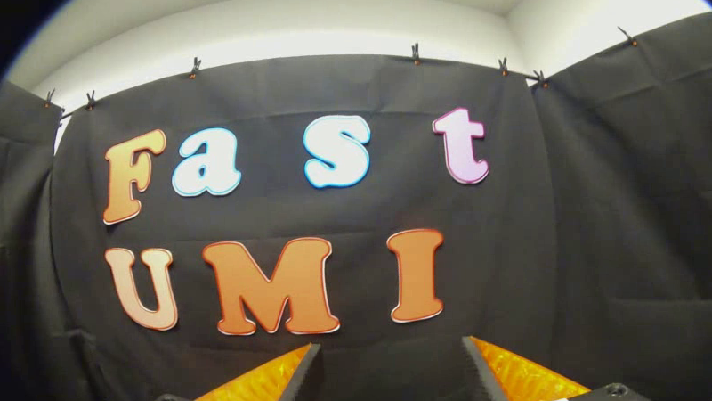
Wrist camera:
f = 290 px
Taking 32 centimetres as the threshold, is the point at 594,254 beyond it from the camera? (Y/N)
Y
Report the depth value at the point at 612,236. Use centimeters. Roughly is fine. Tell me briefly.
Around 70 centimetres.
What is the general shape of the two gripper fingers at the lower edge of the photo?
Tapered, triangular wedges
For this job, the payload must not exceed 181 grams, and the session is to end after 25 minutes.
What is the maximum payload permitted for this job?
The maximum permitted payload is 181 grams.
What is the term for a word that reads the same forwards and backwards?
A palindrome
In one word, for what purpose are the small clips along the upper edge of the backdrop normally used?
Fastening
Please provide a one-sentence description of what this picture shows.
Large colourful letters reading "Fast UMI" are displayed on a black cloth, with two orange gripper fingers visible at the bottom of the view.
